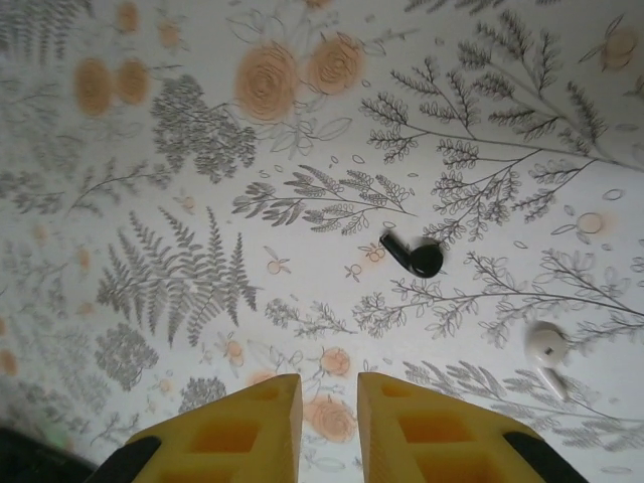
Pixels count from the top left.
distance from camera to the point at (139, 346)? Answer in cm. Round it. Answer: 30 cm
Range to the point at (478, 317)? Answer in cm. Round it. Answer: 19 cm
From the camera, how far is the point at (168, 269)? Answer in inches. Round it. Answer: 11 in
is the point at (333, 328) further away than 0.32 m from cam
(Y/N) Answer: N
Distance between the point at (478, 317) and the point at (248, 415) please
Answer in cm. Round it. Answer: 15 cm
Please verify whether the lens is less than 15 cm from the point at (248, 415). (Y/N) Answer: Y
